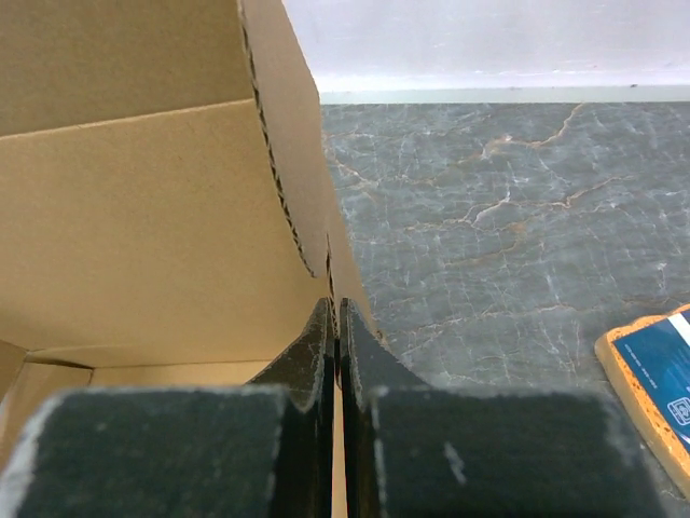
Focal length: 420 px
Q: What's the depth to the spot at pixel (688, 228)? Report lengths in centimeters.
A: I'd say 32.1 centimeters.
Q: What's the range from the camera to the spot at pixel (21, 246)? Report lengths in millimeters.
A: 174 millimeters, roughly.
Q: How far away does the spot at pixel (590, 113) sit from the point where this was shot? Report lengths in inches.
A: 14.9 inches from the camera.
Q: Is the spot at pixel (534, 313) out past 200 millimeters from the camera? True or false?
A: True.
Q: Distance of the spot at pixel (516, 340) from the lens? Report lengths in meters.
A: Depth: 0.311 meters.
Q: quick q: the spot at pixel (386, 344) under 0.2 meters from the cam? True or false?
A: False.
